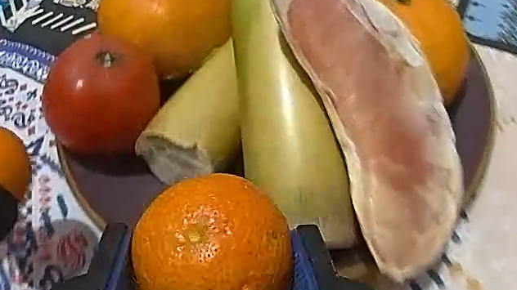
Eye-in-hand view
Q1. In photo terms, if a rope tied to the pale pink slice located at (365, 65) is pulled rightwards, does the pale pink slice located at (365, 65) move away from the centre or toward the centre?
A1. Away from the centre.

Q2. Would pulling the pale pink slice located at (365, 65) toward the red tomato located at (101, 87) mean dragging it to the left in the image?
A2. Yes.

